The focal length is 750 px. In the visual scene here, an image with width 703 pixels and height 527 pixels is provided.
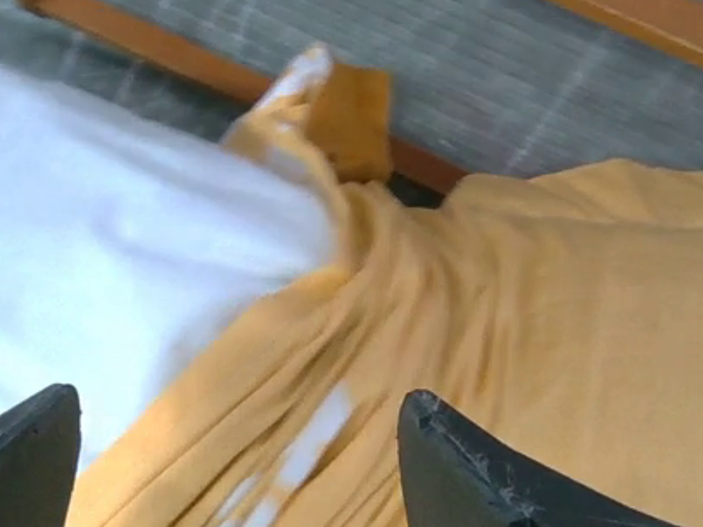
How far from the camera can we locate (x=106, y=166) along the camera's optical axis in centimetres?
21.2

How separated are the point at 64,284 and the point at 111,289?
0.01 m

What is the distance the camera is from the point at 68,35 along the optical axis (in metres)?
0.45

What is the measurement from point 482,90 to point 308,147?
0.741 feet

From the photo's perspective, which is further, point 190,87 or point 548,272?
point 190,87

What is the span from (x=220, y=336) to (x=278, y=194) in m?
0.06

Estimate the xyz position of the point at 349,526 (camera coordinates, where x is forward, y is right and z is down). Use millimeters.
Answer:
(188, -1, 67)

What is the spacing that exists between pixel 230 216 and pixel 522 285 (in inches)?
3.86

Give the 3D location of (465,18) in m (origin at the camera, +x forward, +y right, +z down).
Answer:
(0.476, 0.068, -0.149)

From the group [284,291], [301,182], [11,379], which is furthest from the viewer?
[301,182]

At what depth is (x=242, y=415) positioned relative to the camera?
0.607ft

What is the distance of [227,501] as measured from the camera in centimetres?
17.7

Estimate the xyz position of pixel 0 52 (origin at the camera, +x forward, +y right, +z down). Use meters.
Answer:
(0.443, -0.214, -0.129)

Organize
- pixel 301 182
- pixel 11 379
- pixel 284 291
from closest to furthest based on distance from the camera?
pixel 11 379 → pixel 284 291 → pixel 301 182

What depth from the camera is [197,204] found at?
21.5cm

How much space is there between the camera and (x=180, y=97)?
1.467 ft

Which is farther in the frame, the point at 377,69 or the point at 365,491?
the point at 377,69

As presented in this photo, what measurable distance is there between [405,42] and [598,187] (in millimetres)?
185

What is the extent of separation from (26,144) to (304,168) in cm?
9.2

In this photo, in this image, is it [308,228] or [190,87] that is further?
[190,87]

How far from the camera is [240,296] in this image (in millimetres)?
205

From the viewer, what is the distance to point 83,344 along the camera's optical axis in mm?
188

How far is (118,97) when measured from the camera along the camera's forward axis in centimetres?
44.3
